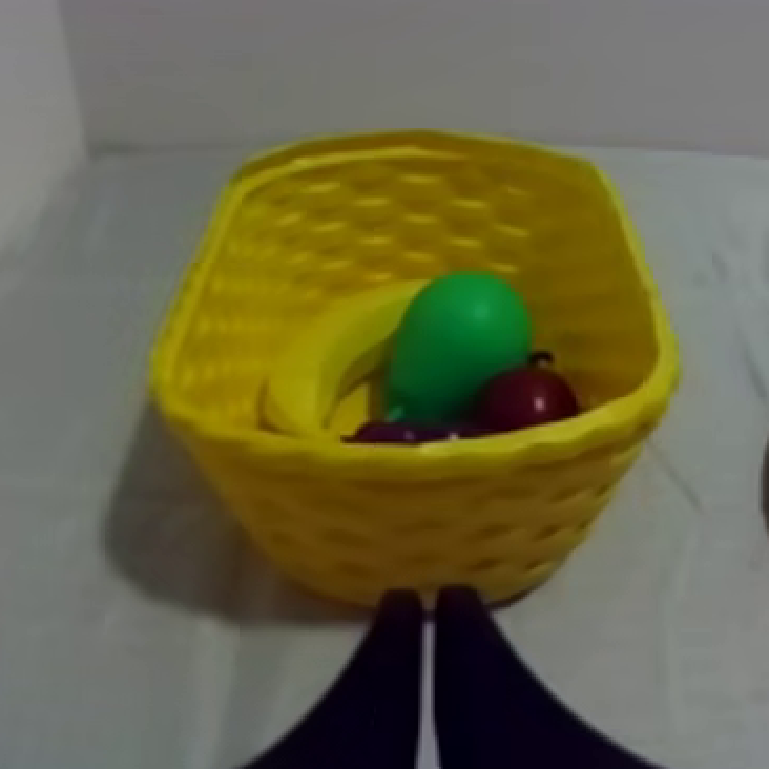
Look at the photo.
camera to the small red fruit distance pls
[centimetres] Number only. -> 34.2
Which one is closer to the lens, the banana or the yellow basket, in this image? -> yellow basket
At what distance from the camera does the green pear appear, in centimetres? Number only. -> 35.8
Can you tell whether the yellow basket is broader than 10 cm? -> yep
